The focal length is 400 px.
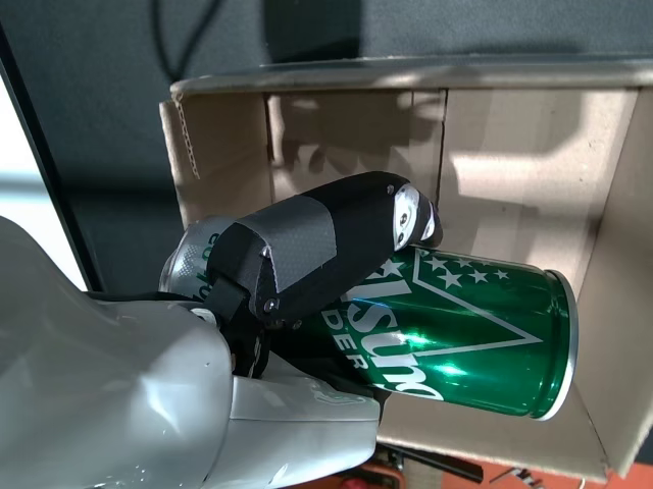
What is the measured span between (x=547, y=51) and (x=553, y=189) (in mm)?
78

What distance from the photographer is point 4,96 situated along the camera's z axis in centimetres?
30.8

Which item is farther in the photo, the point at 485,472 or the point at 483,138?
the point at 485,472

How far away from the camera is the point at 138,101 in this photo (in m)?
0.284

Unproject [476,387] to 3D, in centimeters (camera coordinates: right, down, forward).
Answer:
(4.4, 4.2, 11.9)

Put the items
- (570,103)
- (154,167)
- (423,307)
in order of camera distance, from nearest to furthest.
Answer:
1. (423,307)
2. (570,103)
3. (154,167)

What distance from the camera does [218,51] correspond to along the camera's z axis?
0.824 feet

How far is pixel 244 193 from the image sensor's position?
250 millimetres

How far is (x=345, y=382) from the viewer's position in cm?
13.2

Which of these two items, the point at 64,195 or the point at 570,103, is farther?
the point at 64,195

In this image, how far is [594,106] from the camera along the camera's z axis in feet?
0.695

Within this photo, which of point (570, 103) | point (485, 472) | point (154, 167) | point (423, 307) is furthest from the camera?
point (485, 472)

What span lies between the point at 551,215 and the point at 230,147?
197 millimetres

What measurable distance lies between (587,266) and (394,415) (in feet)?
0.511

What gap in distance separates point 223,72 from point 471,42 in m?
0.151

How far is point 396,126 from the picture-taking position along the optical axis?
0.802 feet

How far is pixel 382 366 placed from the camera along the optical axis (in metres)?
0.129

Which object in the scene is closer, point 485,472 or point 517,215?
point 517,215

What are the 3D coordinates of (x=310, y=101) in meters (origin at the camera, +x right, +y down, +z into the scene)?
(-0.012, -0.091, 0.250)

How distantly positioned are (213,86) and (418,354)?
0.138 metres

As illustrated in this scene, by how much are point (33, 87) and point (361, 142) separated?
0.254 m

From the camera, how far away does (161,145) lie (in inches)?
11.67

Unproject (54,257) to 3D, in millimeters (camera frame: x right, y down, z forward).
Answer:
(-270, 10, 391)
